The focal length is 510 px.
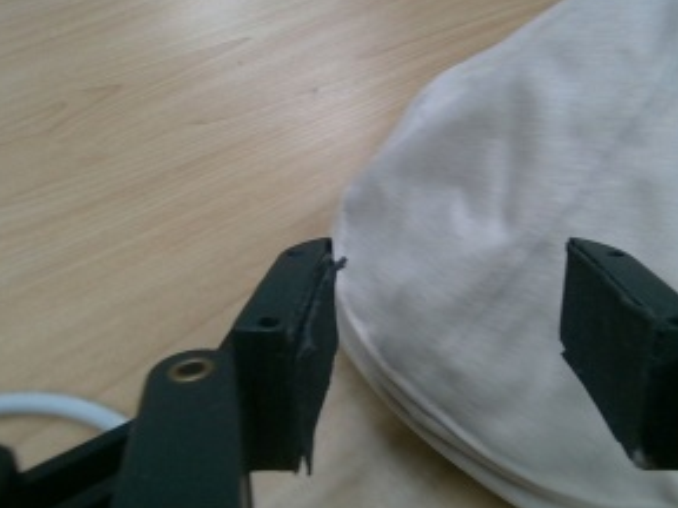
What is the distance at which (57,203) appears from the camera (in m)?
0.215

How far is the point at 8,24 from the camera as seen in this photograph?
30.4 cm

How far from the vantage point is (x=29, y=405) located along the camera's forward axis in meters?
0.157

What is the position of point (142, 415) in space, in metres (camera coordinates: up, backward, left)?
(-0.019, -0.063, 0.023)

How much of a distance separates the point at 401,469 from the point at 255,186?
12.4cm

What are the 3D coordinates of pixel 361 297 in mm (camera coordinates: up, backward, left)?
(-15, -173, -8)

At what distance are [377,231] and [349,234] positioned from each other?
1.1cm

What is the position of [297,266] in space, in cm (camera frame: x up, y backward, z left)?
(-0.2, -9.3, 0.7)

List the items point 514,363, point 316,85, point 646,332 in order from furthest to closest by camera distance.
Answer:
1. point 316,85
2. point 514,363
3. point 646,332

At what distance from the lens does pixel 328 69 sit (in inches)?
10.32

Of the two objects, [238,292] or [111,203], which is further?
[111,203]

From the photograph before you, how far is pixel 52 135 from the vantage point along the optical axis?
0.793 feet

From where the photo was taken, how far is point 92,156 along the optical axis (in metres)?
0.231

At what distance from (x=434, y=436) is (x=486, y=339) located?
0.033 meters

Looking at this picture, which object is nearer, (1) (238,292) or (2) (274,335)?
(2) (274,335)

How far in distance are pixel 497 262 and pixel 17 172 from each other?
199 mm

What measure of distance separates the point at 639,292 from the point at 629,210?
0.122m

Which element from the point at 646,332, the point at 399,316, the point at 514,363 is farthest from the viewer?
the point at 399,316

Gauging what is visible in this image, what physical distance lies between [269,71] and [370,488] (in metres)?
0.204

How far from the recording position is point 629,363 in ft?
0.240

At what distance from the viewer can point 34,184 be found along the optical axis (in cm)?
22.2

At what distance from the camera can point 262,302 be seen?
8.1cm

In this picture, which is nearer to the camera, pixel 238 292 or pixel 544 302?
pixel 544 302
